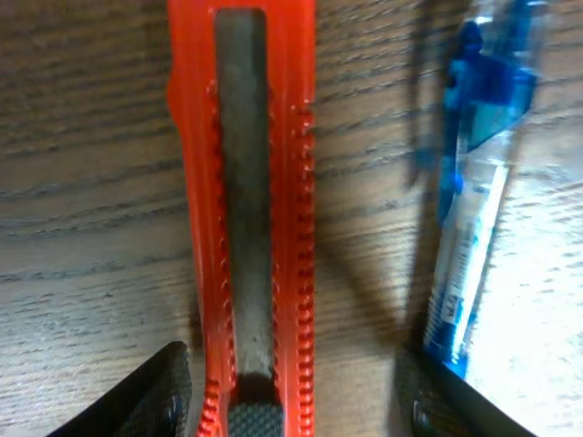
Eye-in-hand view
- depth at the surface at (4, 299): 0.095 m
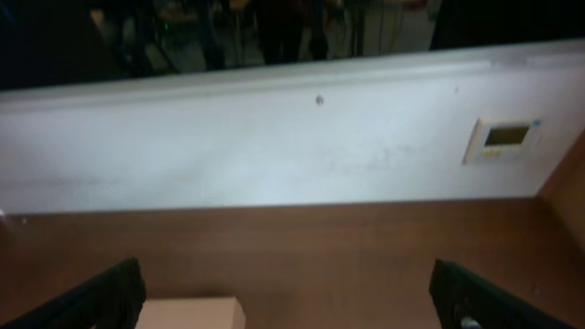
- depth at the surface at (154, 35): 0.610 m
